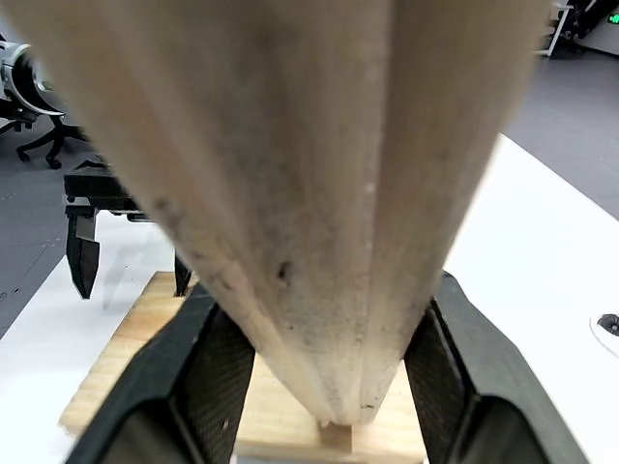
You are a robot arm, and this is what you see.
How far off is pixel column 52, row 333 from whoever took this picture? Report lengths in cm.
28.2
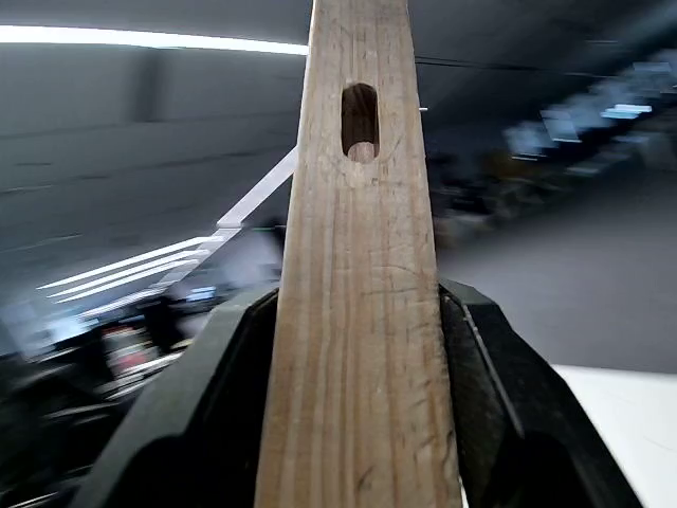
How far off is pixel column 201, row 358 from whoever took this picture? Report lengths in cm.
6.1
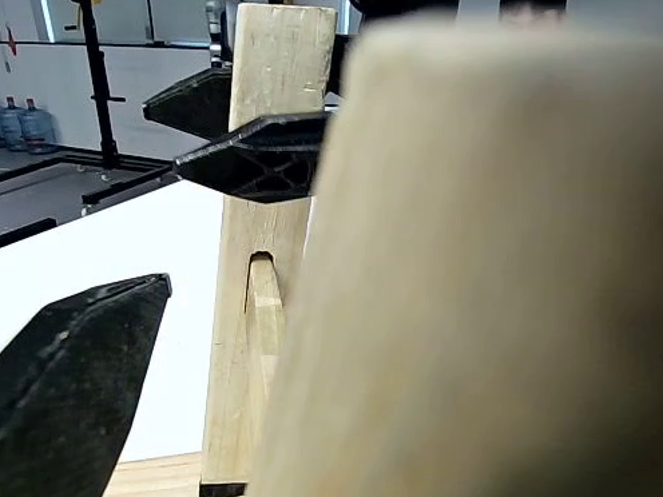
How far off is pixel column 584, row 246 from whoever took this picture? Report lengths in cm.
7.3
